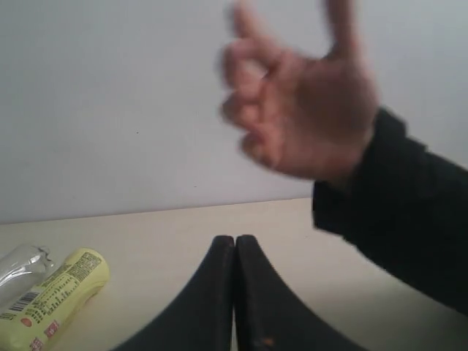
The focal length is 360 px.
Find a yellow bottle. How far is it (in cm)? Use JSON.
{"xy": [51, 296], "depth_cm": 41.2}
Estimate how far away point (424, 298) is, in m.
0.427
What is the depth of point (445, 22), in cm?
59.2
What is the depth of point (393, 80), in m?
0.629
